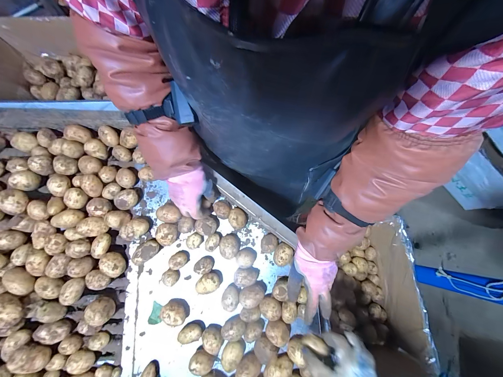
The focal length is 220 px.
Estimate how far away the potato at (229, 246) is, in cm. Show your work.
Edge pixels: (230, 233), (230, 259)
Actual size ~ 6.1 cm
Size in the image = 259 - 233 = 26 px
Depth = focal length * actual size / size in the image = 220 * 6.1 / 26 = 51.6 cm
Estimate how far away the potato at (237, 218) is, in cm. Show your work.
Edge pixels: (237, 207), (237, 230)
Actual size ~ 5.4 cm
Size in the image = 230 - 207 = 23 px
Depth = focal length * actual size / size in the image = 220 * 5.4 / 23 = 51.7 cm
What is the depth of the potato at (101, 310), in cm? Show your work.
Edge pixels: (86, 324), (112, 298)
Actual size ~ 7.4 cm
Size in the image = sqrt((112 - 86)**2 + (324 - 298)**2) = 37 px
Depth = focal length * actual size / size in the image = 220 * 7.4 / 37 = 44.0 cm
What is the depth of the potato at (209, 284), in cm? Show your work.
Edge pixels: (195, 283), (220, 283)
Actual size ~ 5.6 cm
Size in the image = 220 - 195 = 25 px
Depth = focal length * actual size / size in the image = 220 * 5.6 / 25 = 49.3 cm
